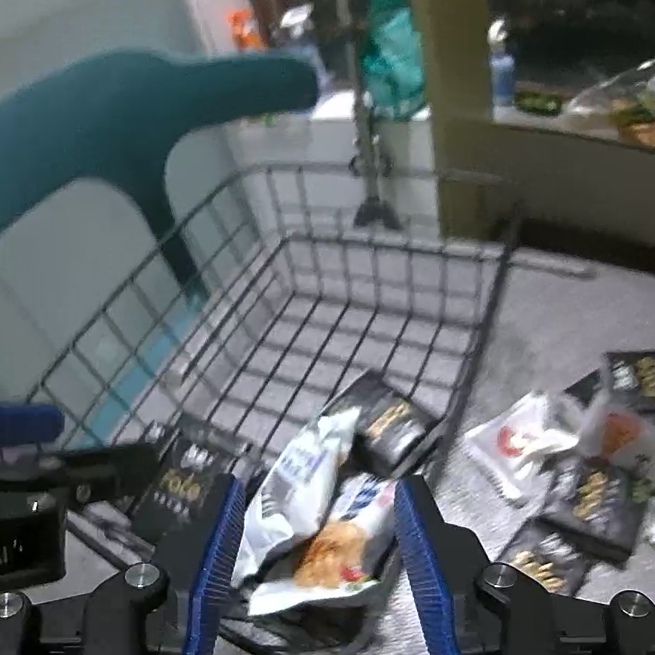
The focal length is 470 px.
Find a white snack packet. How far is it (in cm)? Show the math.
Location: (288, 505)
Edge pixels: (264, 478), (324, 514)
Apparent size = √((324 − 264)² + (514 − 478)²) = 70 px
Real size ≈ 3.2 cm
Distance = focal length × real size / apparent size = 470 × 3.2 / 70 = 21.5 cm
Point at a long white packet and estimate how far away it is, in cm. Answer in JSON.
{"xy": [339, 563], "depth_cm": 18.5}
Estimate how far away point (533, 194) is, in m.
0.79
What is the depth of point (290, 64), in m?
0.33
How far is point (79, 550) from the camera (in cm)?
29.3
